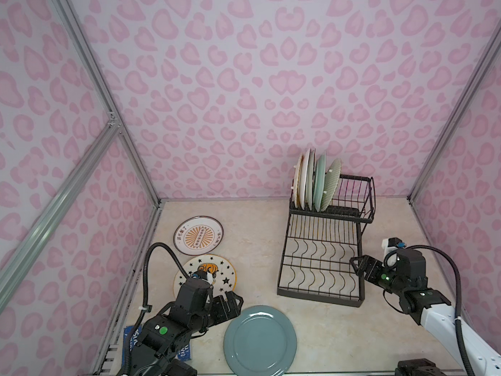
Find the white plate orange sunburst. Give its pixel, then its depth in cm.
(195, 235), 109.4 cm
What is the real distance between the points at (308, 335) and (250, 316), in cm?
19.6
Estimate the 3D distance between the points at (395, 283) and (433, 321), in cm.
15.0
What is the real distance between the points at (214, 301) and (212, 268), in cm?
31.7
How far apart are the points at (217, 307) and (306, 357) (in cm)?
33.5
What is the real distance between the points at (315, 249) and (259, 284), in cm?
24.9
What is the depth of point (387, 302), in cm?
72.1
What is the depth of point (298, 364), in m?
0.80
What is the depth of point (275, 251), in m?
1.05
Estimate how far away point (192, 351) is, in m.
0.82
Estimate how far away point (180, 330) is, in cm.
53.3
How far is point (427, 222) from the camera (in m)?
1.17
